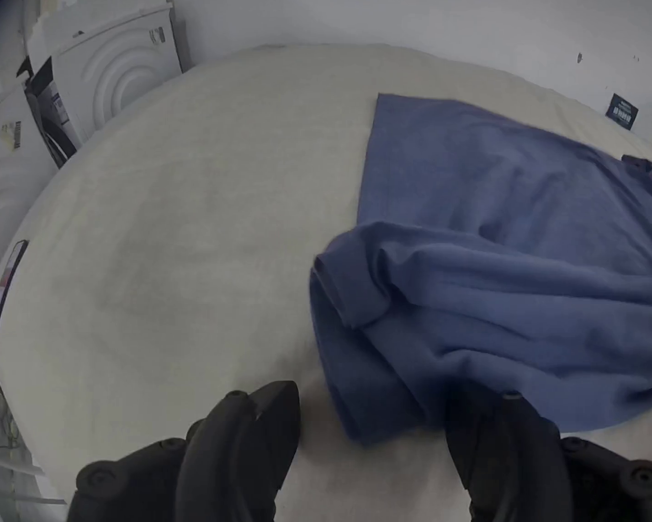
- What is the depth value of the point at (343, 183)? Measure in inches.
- 7.4 in or so.
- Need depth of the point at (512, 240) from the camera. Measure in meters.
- About 0.135 m from the camera.
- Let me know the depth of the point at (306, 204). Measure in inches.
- 7.0 in.
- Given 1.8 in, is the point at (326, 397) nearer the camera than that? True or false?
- false
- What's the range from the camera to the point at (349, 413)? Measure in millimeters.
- About 98 mm from the camera.
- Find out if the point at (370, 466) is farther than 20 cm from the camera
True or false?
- false
